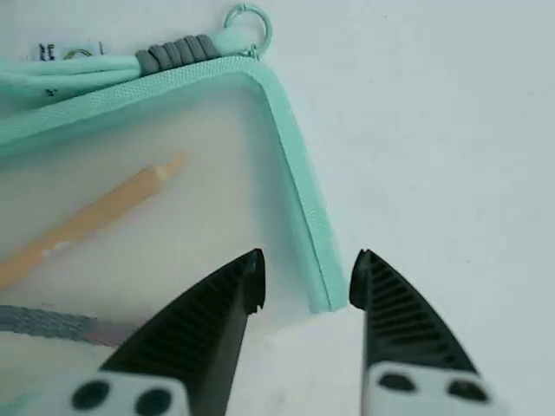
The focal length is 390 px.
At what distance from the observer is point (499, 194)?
214 mm

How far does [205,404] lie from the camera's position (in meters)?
0.083

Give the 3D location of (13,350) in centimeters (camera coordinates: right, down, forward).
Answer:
(-13.0, 7.5, 19.8)

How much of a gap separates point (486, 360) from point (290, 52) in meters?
0.201

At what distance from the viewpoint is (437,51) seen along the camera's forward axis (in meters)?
0.202

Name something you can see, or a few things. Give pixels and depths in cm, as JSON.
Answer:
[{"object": "grey pen", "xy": [43, 321], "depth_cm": 19.3}, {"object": "pale orange-wood pencil", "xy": [95, 217], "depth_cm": 19.0}]

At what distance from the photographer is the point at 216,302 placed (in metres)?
0.108

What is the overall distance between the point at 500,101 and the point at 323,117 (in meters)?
0.096

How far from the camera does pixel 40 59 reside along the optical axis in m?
0.182

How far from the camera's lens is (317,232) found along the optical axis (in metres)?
0.195

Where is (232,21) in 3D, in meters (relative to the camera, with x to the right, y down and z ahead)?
(-0.019, -0.086, 0.187)

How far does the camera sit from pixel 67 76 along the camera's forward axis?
0.177 meters

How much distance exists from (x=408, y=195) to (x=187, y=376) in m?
0.160

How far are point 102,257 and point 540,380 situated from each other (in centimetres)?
25.9

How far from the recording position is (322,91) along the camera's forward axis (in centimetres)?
19.7
